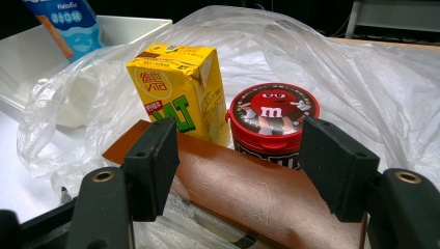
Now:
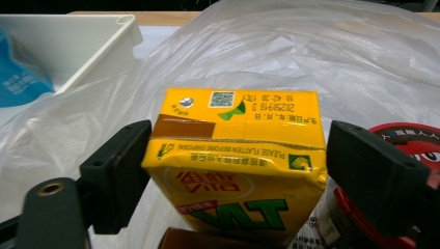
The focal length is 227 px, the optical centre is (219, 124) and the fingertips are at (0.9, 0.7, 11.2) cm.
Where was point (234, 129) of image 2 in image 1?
[167, 56]
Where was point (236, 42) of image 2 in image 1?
[217, 37]
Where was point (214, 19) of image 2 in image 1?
[200, 19]
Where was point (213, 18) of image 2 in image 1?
[199, 19]
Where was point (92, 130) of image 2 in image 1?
[122, 70]
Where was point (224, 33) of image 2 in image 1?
[208, 30]
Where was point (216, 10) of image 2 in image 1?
[200, 14]
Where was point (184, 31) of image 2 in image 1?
[180, 24]
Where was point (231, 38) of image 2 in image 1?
[213, 34]
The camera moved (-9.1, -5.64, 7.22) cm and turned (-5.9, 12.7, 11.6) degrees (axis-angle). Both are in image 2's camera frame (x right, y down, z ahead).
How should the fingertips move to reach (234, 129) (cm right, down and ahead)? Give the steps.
Match in image 1: (167, 56)
Lens distortion: small
Corrected for the turn = (167, 56) rotated by (5.9, -12.7, -11.6) degrees = (90, 41)
Parallax in x = 90 − 234 = -144 px
Pixels from centre = 90 − 219 = -129 px
Depth = (focal length × move right − pixels from centre × move ahead) ÷ parallax = (227 × (-9.1) − (-129) × 7.22) ÷ (-144) = (-2065.7 − (-931.38)) ÷ (-144) = -1134.32 ÷ (-144) = 7.9 cm
Right of the camera = (x − centre x) × depth ÷ focal length = (234 − 219) × 7.9 ÷ 227 = 0.5 cm
Down from the camera = (y − centre y) × depth ÷ focal length = (129 − 124) × 7.9 ÷ 227 = 0.2 cm
Offset = (right, down, depth) − fingertips = (0.5, 0.2, 7.9) − (0.9, 0.7, 11.2) = (-0.4, -0.5, -3.3) cm
Between the fingers? maybe
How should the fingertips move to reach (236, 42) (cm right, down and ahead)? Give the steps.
Match in image 1: (217, 37)
Lens distortion: small
Corrected for the turn = (217, 37) rotated by (5.9, -12.7, -11.6) degrees = (143, 13)
Parallax in x = 143 − 236 = -93 px
Pixels from centre = 143 − 219 = -76 px
Depth = (focal length × move right − pixels from centre × move ahead) ÷ parallax = (227 × (-9.1) − (-76) × 7.22) ÷ (-93) = (-2065.7 − (-548.72)) ÷ (-93) = -1516.98 ÷ (-93) = 16.3 cm
Right of the camera = (x − centre x) × depth ÷ focal length = (236 − 219) × 16.3 ÷ 227 = 1.2 cm
Down from the camera = (y − centre y) × depth ÷ focal length = (42 − 124) × 16.3 ÷ 227 = -5.9 cm
Offset = (right, down, depth) − fingertips = (1.2, -5.9, 16.3) − (0.9, 0.7, 11.2) = (0.3, -6.6, 5.1) cm
Between the fingers? no
